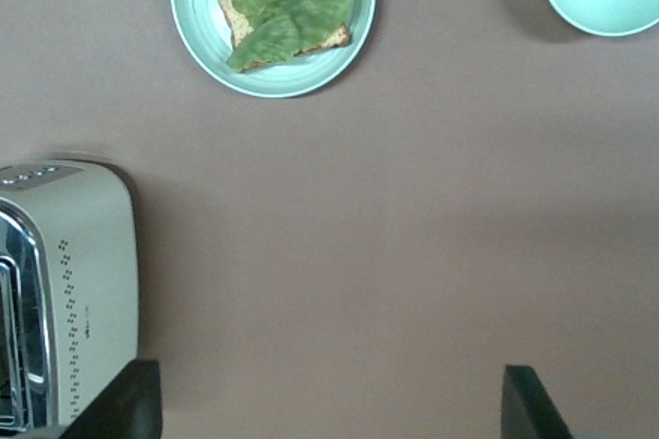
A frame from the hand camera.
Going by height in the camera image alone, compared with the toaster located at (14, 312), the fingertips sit lower.
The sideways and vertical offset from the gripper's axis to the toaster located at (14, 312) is 28 cm left and 8 cm down.
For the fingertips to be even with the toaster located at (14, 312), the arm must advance 31 cm.
